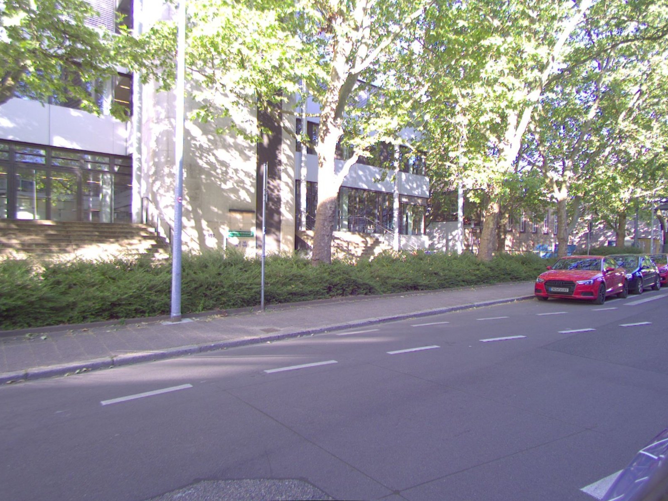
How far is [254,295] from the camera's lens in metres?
9.30

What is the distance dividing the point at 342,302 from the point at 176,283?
4.33 meters

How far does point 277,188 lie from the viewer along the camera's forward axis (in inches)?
754

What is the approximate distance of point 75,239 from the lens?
13299mm

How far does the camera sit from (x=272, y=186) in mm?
19026

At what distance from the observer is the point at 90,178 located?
2869cm

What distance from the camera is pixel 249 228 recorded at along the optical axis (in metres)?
18.2

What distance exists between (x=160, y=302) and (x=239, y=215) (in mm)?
10201

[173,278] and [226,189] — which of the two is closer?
[173,278]

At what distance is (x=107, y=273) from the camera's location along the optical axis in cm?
825

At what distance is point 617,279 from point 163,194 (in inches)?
636

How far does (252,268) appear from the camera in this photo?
10.5m

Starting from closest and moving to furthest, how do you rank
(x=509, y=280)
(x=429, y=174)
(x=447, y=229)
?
(x=509, y=280) < (x=429, y=174) < (x=447, y=229)

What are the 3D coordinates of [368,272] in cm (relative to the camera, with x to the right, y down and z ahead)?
(101, 62, 1236)

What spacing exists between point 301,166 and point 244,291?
13158mm

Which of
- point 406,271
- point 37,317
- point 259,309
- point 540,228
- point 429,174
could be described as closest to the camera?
point 37,317

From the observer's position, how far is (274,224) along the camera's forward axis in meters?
19.1

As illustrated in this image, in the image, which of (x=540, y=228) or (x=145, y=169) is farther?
(x=540, y=228)

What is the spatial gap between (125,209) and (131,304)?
15511 mm

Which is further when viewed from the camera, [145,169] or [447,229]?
[447,229]

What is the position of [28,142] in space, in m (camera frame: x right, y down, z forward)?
(-12.82, -4.34, 16.90)

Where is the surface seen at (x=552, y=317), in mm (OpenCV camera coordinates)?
(4963, 1458, 9617)

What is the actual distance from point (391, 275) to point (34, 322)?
918 centimetres
